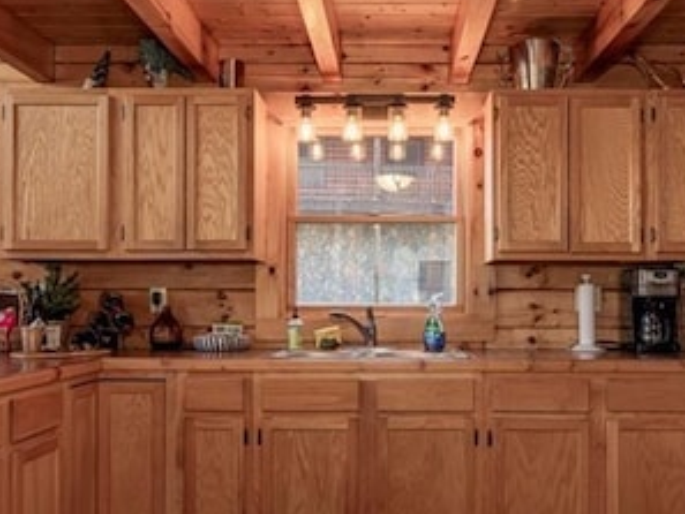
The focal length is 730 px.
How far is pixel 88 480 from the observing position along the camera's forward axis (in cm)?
303

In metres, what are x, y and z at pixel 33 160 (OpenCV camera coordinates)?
(-1.41, -0.43, 3.51)

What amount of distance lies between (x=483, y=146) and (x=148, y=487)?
231 cm

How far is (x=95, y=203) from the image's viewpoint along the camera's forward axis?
3479mm

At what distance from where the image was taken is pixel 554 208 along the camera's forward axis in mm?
3374

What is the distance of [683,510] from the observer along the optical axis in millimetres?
2923

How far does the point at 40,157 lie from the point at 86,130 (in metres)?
0.25

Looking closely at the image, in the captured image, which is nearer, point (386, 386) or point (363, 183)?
point (386, 386)

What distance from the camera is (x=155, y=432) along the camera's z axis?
10.3 feet

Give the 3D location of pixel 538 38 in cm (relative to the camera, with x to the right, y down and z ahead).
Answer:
(95, -104, 360)

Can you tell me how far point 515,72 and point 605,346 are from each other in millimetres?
1432

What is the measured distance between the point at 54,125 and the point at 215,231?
0.87 meters

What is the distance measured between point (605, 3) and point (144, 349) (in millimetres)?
2750

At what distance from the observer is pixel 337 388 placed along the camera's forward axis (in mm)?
3076

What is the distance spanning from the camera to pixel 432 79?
12.7 ft

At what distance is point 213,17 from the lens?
12.0 feet

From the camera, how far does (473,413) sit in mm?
3034

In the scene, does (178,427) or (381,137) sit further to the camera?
(381,137)

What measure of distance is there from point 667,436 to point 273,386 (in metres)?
1.70

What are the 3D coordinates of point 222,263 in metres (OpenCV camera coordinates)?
(-0.61, 0.05, 3.81)
